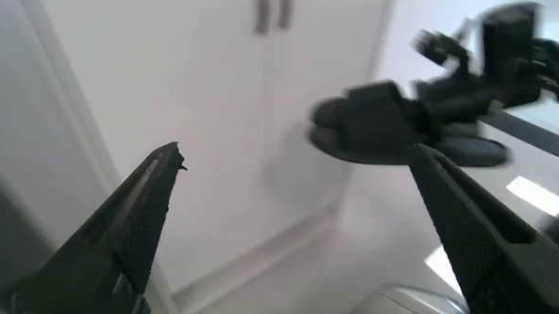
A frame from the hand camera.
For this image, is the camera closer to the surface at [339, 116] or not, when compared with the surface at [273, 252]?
Yep

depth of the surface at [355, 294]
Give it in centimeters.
Around 80.2 cm

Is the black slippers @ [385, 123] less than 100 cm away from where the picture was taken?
Yep

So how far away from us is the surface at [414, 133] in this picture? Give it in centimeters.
Around 40.2 cm

